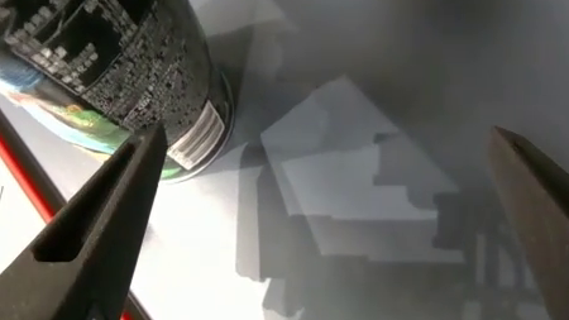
### is the camera less than 8 cm away from the spot at pixel 194,309
Reply YES or NO.
NO.

### In this image, is the spot at pixel 232,19 over 40 cm away from the camera? Reply YES or NO.
NO.

### Distance, the spot at pixel 479,215 to the spot at pixel 232,19 (cm)?
16 cm.

